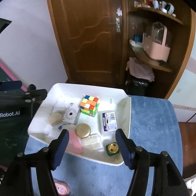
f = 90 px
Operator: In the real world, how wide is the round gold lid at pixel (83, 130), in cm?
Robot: 5.5 centimetres
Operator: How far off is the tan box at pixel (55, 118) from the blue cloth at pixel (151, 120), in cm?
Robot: 38.4 centimetres
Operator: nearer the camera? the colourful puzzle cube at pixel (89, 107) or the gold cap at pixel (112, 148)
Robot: the gold cap
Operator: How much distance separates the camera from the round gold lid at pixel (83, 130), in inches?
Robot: 12.5 inches
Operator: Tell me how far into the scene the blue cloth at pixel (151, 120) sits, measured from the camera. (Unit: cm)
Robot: 31.9 centimetres
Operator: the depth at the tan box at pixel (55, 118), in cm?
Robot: 34.4 centimetres
